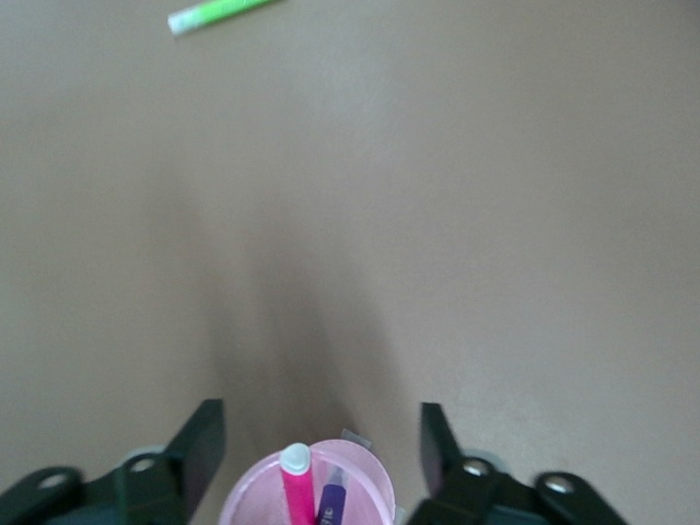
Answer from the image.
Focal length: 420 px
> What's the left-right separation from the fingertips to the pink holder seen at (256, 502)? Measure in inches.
Left: 1.5 in
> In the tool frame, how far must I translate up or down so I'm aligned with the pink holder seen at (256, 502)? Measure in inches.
Down: 2.6 in
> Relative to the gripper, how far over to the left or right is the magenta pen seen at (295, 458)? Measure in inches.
Left: 0.5 in
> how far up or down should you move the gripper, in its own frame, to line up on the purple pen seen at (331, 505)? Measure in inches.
Down: 2.4 in
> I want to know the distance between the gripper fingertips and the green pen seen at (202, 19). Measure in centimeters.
43.6 cm
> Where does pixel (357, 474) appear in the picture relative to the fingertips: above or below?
Below
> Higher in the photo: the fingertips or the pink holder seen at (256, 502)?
The fingertips
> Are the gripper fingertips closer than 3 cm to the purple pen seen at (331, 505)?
No
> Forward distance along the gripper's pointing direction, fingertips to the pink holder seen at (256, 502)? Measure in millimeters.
41 mm
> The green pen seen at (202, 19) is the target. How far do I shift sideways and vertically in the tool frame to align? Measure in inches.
Left: 5.5 in, then up: 11.0 in
